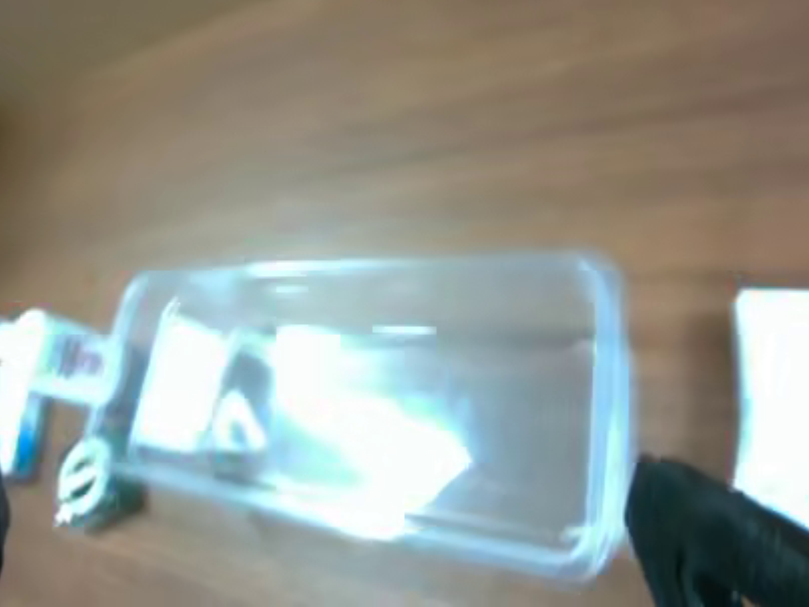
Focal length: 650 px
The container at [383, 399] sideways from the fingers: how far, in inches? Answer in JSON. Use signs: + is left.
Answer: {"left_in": -1.2}
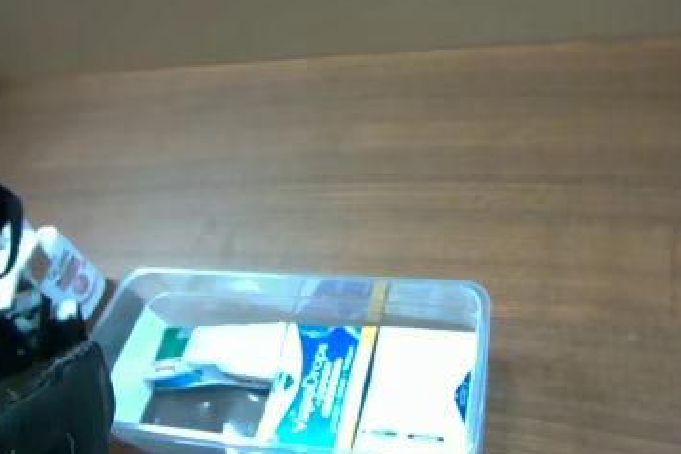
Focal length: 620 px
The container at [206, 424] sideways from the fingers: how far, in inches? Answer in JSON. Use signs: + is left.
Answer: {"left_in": 6.6}
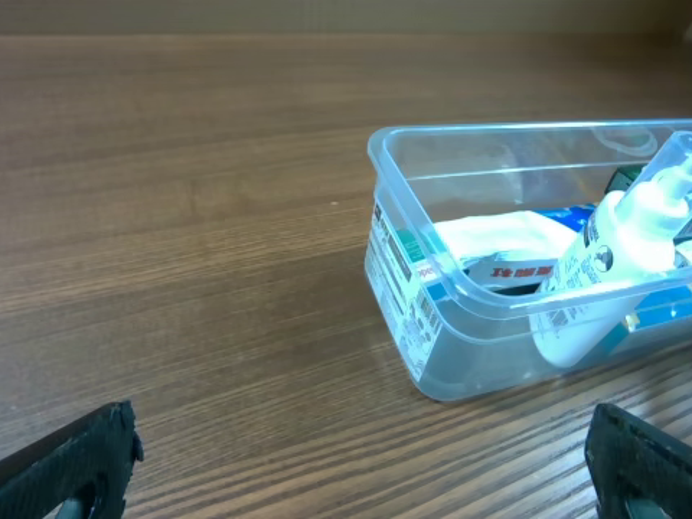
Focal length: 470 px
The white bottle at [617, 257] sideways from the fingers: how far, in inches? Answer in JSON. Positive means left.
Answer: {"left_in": -4.8}
